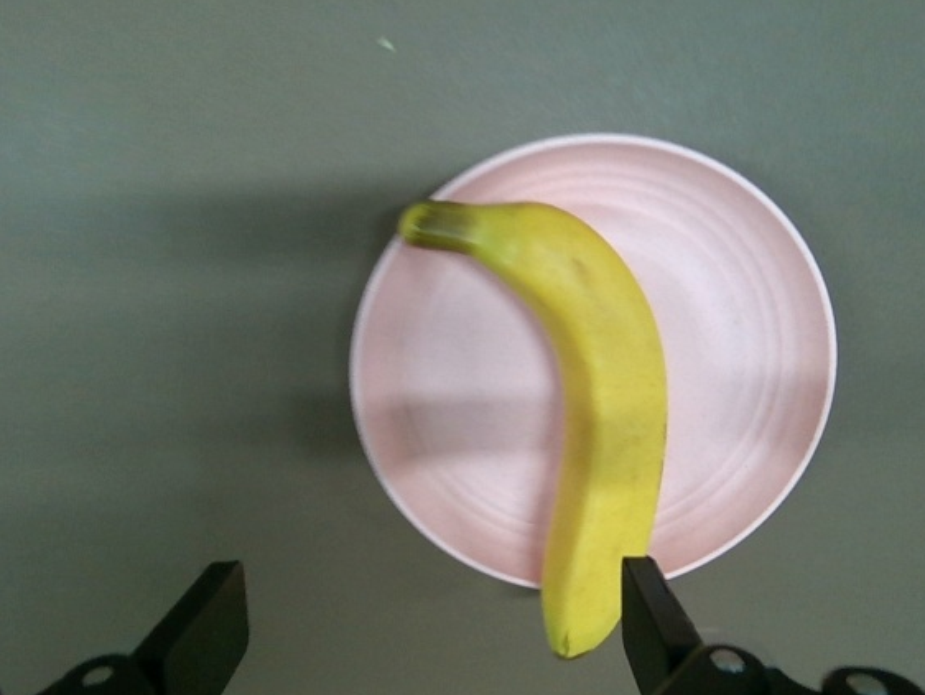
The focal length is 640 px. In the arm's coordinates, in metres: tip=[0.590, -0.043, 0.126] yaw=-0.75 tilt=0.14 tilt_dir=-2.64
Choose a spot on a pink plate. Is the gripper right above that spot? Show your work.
Pink plate: at (456, 384)
Where the gripper would land: (461, 403)
Error right in the image ≈ -0.003 m
Error up in the image ≈ 0.009 m
Image right, in the arm's axes = (cos(yaw), sin(yaw)) = (cos(-0.75), sin(-0.75)) = (0.732, -0.682)
Image up, in the arm's axes = (-sin(yaw), cos(yaw)) = (0.682, 0.732)
Move = error right * image right + error up * image up = -0.003 * (0.732, -0.682) + 0.009 * (0.682, 0.732) = (0.004, 0.009) m
Goal = tip + move = (0.590, -0.043) + (0.004, 0.009) = (0.594, -0.034) m
Distance to move = sqrt(0.004^2 + 0.009^2) = 0.010 m
Lined up (within 0.02 m)? 0.010 < 0.02, so yes
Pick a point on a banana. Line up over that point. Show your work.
Banana: at (562, 269)
Where the gripper would land: (461, 403)
Error right in the image ≈ 0.040 m
Error up in the image ≈ 0.064 m
Image right, in the arm's axes = (cos(yaw), sin(yaw)) = (cos(-0.75), sin(-0.75)) = (0.732, -0.682)
Image up, in the arm's axes = (-sin(yaw), cos(yaw)) = (0.682, 0.732)
Move = error right * image right + error up * image up = 0.040 * (0.732, -0.682) + 0.064 * (0.682, 0.732) = (0.073, 0.020) m
Goal = tip + move = (0.590, -0.043) + (0.073, 0.020) = (0.663, -0.023) m
Distance to move = sqrt(0.073^2 + 0.020^2) = 0.076 m
Lined up already (within 0.02 m)? 0.076 >= 0.02, so no
